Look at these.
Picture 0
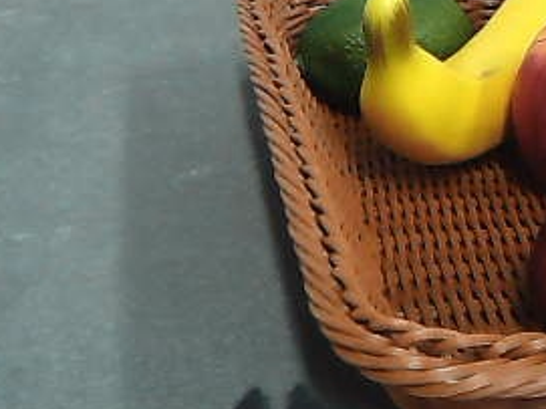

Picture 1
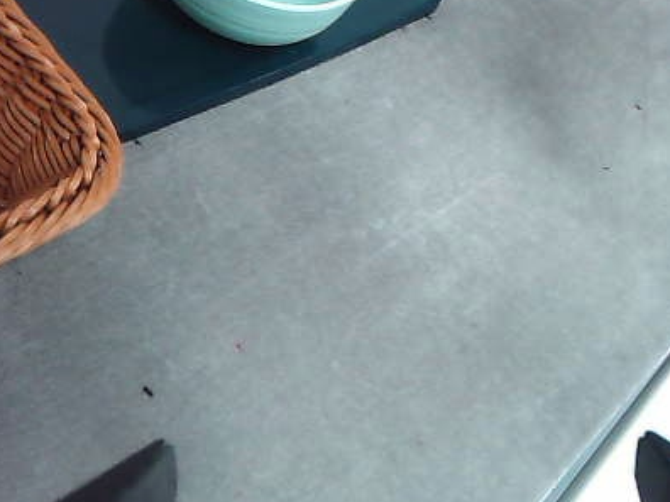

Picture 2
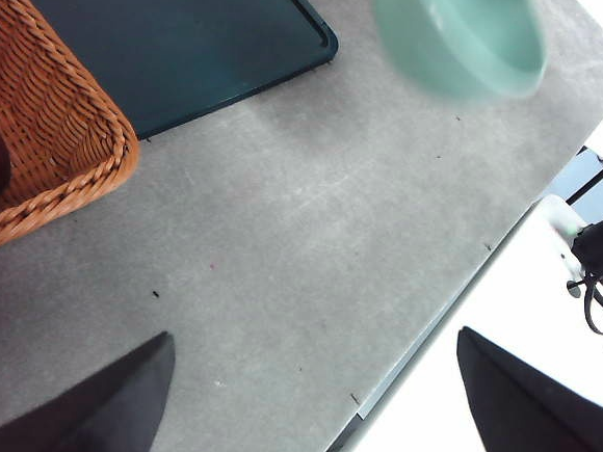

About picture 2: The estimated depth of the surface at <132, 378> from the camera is 99mm.
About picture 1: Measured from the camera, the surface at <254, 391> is 340mm away.
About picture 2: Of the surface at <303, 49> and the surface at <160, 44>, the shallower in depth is the surface at <160, 44>.
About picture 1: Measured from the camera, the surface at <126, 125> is 371mm away.
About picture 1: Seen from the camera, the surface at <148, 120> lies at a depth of 377mm.
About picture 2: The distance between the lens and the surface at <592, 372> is 451mm.
